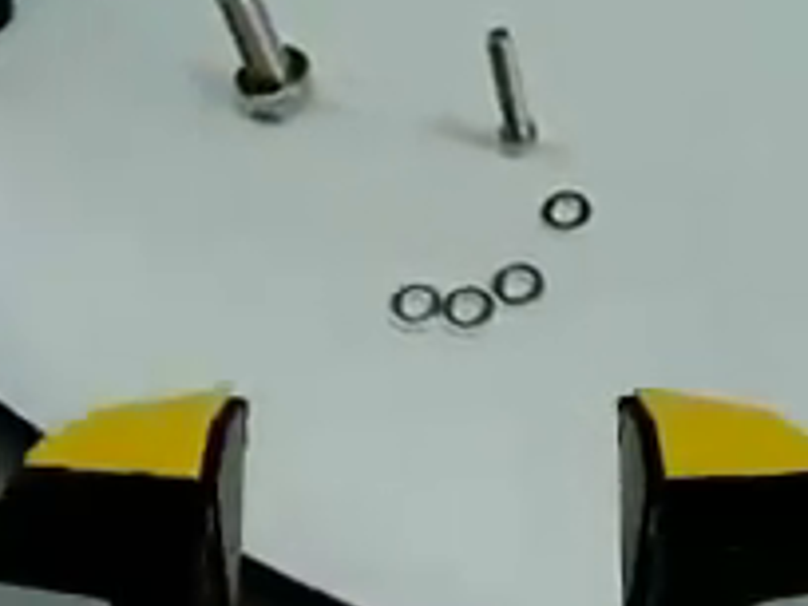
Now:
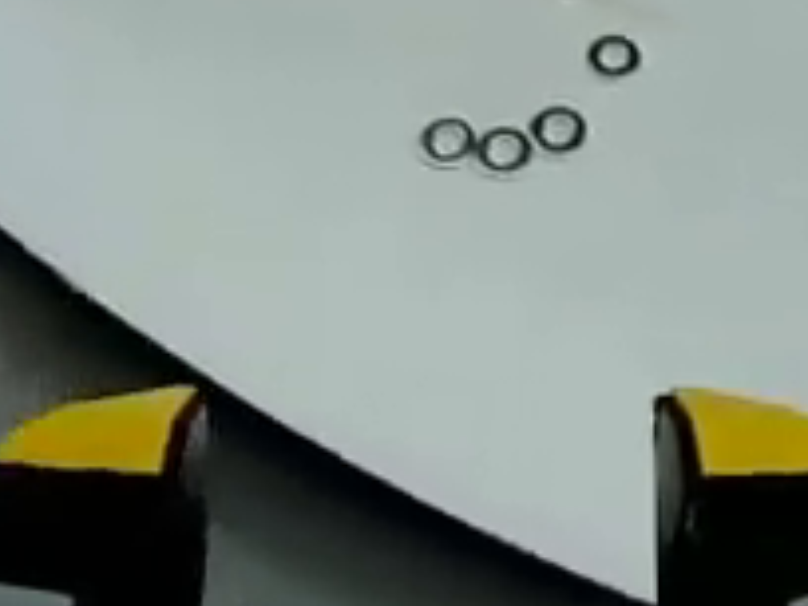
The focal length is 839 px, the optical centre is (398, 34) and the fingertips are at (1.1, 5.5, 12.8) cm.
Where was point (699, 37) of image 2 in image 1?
[647, 182]
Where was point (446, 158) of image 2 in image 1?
[414, 320]
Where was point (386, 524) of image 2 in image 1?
out of view
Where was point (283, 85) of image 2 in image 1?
[257, 261]
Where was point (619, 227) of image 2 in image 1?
[583, 369]
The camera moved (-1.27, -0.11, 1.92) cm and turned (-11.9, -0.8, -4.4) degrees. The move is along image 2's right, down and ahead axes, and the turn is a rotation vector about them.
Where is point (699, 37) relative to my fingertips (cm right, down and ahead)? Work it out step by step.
Match in image 1: (647, 182)
Lens distortion: too large to triangulate
Depth ≈ 29.5 cm
Right of the camera ≈ 11.1 cm
Down from the camera ≈ 0.1 cm
Offset = (right, down, depth) - fingertips = (11.1, 0.1, 29.5) - (1.1, 5.5, 12.8) = (10.0, -5.4, 16.7) cm
Between the fingers? no
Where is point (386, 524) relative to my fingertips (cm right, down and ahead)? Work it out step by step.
Match in image 1: out of view, so can't triangulate
Depth ≈ 21.6 cm
Right of the camera ≈ -0.4 cm
Down from the camera ≈ 14.4 cm
Offset = (right, down, depth) - fingertips = (-0.4, 14.4, 21.6) - (1.1, 5.5, 12.8) = (-1.5, 8.9, 8.8) cm
Between the fingers? no
